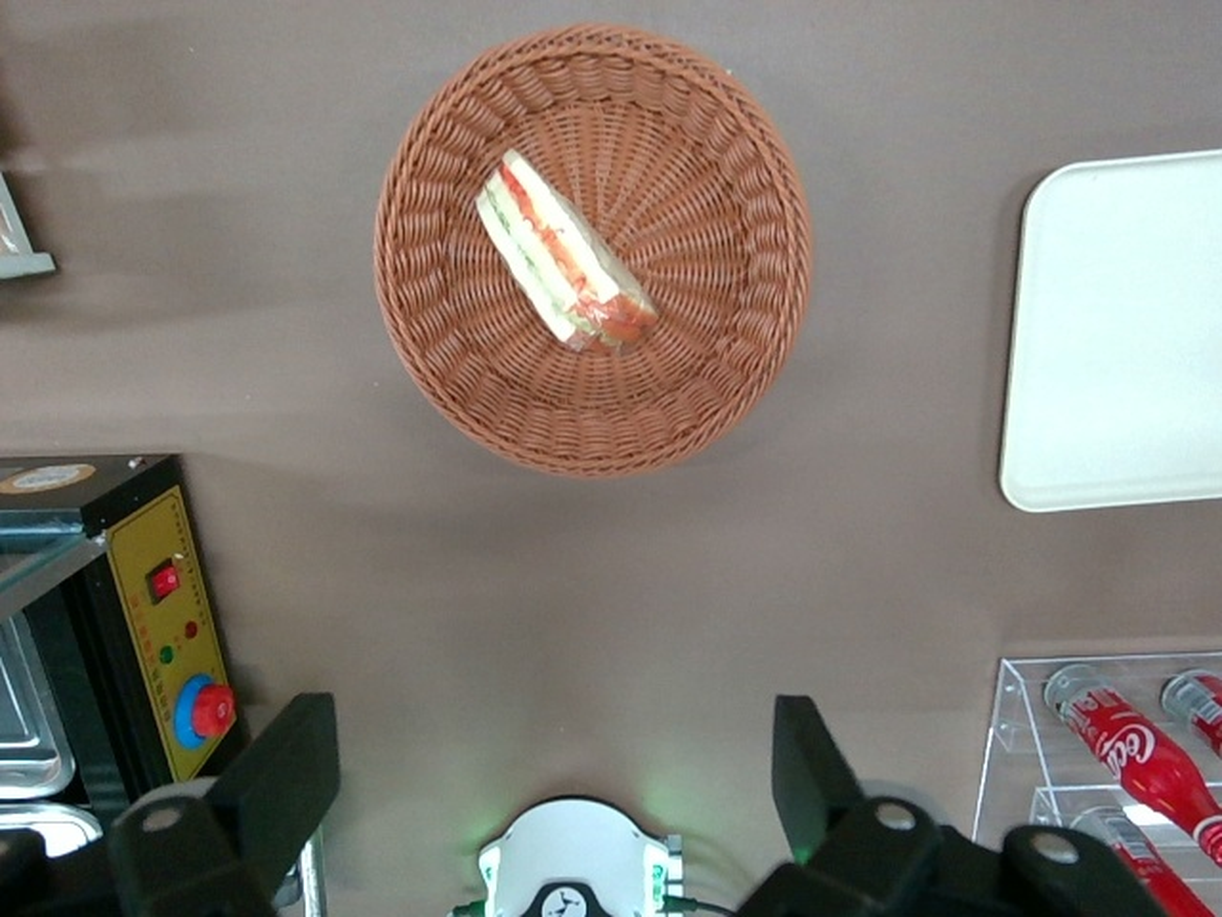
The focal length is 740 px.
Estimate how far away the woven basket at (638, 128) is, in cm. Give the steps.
True size: about 29.0 cm
Edge pixels: (375, 252), (810, 252)
Size in the image = 810 - 375 = 435 px
Depth = focal length * true size / size in the image = 740 * 29.0 / 435 = 49.3 cm
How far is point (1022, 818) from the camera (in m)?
0.721
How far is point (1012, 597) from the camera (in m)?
0.640
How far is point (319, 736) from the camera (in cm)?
14.1
